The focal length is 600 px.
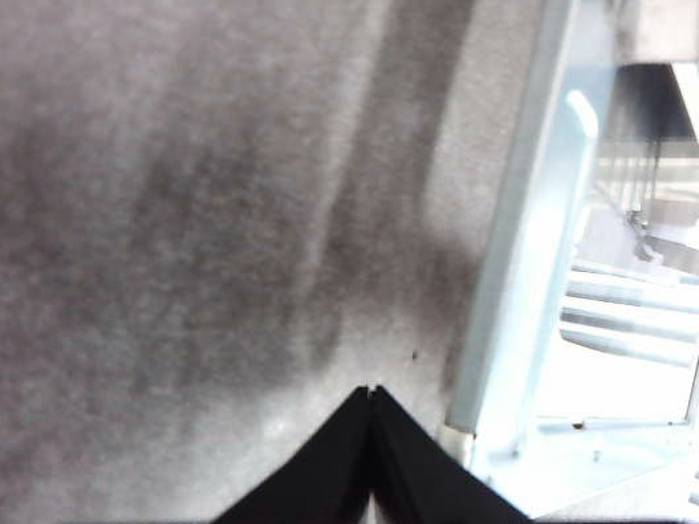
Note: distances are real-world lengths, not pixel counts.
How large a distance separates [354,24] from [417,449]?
0.289 feet

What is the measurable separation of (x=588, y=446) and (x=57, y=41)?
0.15 meters

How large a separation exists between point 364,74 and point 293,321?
5.7cm

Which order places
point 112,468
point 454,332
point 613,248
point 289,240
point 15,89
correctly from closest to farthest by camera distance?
point 15,89
point 112,468
point 289,240
point 454,332
point 613,248

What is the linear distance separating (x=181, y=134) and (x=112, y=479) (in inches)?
2.37

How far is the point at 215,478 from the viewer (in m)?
0.12

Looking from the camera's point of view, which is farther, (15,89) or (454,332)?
(454,332)

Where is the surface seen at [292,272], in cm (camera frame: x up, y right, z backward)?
(-0.2, -1.2, -12.9)

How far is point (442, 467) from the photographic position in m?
0.09

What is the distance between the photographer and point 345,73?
131 mm

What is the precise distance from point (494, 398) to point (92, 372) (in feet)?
0.22

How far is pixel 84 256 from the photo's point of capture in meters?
0.09

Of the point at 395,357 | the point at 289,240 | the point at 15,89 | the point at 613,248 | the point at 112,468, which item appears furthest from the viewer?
the point at 613,248

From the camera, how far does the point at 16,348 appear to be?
0.290 ft

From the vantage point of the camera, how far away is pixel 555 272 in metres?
0.12

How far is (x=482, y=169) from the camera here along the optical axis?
18.4cm

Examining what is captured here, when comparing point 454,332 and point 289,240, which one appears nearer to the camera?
point 289,240

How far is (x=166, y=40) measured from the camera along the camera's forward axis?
0.10m

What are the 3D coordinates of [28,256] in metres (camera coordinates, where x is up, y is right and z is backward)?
(0.001, -0.046, -0.088)

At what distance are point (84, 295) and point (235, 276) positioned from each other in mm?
29

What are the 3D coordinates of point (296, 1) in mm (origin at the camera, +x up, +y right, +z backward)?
(49, -10, -117)

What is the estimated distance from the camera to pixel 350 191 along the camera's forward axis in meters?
0.14

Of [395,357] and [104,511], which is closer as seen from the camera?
[104,511]
